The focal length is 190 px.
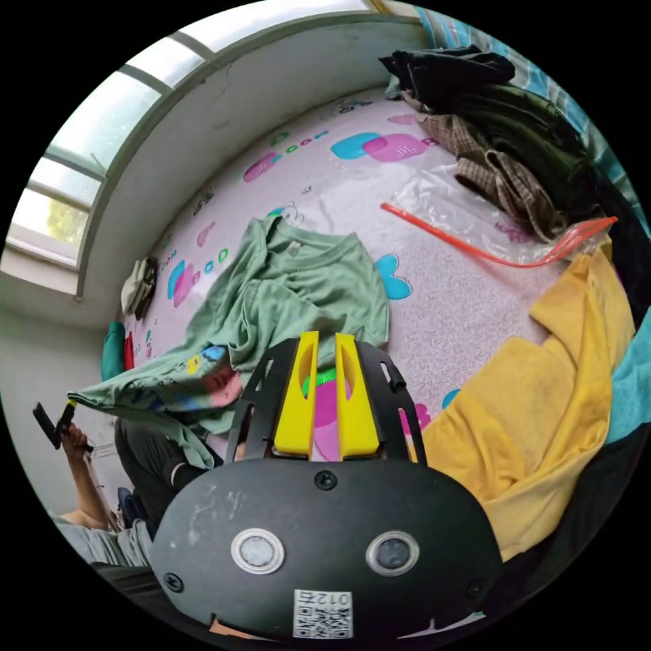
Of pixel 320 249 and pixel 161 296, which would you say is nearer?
pixel 320 249

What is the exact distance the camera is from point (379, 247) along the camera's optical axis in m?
0.31

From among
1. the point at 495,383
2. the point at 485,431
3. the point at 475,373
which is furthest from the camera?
the point at 475,373

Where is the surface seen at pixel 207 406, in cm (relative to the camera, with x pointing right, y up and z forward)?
(-27.1, -16.8, 36.6)

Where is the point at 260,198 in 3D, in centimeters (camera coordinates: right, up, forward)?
(-19.3, 39.4, 46.3)

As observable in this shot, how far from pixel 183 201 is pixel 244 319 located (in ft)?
3.33

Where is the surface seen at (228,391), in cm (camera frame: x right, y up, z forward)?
(-20.9, -12.7, 36.7)

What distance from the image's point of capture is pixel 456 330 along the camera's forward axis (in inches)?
9.58

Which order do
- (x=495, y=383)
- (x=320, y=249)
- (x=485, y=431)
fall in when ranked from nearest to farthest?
(x=485, y=431)
(x=495, y=383)
(x=320, y=249)

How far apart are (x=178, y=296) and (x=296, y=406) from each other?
0.73 meters

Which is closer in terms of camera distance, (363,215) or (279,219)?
(363,215)

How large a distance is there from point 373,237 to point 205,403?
0.49m

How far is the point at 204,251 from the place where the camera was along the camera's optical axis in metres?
0.53

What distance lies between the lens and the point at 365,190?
33.5 centimetres

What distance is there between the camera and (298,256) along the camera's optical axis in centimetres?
37.0

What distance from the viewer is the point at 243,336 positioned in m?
0.36

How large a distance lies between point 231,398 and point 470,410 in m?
0.42

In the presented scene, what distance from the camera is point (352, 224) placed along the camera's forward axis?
0.33 m

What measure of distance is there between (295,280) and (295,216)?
16.9 cm

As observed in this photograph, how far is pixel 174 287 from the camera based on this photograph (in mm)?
591

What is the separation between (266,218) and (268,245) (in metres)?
0.09

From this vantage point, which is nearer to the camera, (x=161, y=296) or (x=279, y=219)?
(x=279, y=219)

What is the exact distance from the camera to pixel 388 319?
27.7 cm
